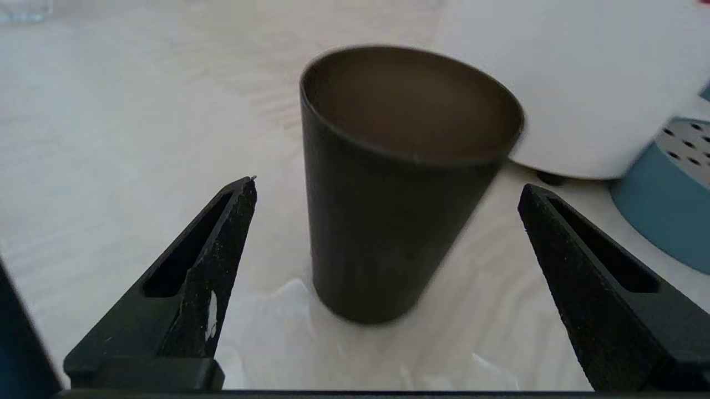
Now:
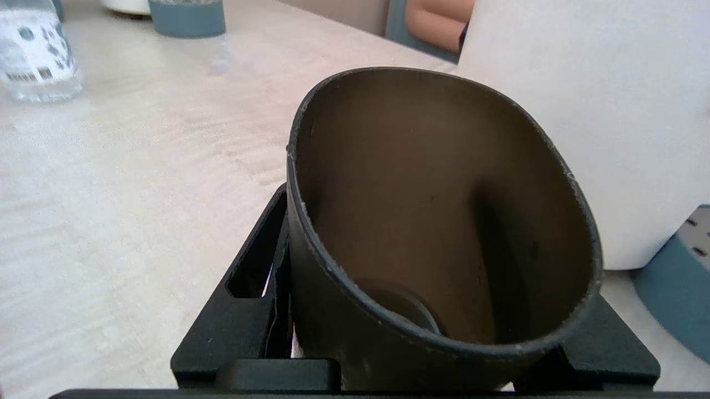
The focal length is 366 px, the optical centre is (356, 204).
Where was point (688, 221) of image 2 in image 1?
[665, 131]
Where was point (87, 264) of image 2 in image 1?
[82, 171]
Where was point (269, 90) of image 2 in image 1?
[256, 18]
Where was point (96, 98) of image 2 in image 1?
[71, 20]
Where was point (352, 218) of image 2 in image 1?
[356, 88]
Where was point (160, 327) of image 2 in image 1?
[162, 225]
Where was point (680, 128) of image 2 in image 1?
[671, 26]
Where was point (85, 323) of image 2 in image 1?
[87, 221]
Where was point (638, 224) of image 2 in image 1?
[622, 132]
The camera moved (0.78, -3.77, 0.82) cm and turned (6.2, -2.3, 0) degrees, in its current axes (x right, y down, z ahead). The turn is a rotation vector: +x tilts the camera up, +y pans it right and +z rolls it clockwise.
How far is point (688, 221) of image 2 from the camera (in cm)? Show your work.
In image 1: (665, 131)
Lens distortion: small
Without the rotation = (665, 131) rotated by (-6.2, 2.3, 0) degrees = (686, 170)
Parallax in y = 170 − 221 = -51 px
Pixels from centre = 170 − 204 = -34 px
Depth = (focal length × move down − pixels from centre × move ahead) ÷ parallax = (366 × (-3.77) − (-34) × 0.82) ÷ (-51) = (-1379.82 − (-27.88)) ÷ (-51) = -1351.94 ÷ (-51) = 26.5 cm
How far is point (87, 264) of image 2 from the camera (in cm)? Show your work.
In image 1: (82, 171)
Lens distortion: small
Without the rotation = (82, 171) rotated by (-6.2, 2.3, 0) degrees = (105, 211)
Parallax in y = 211 − 264 = -53 px
Pixels from centre = 211 − 204 = 7 px
Depth = (focal length × move down − pixels from centre × move ahead) ÷ parallax = (366 × (-3.77) − 7 × 0.82) ÷ (-53) = (-1379.82 − 5.74) ÷ (-53) = -1385.56 ÷ (-53) = 26.1 cm
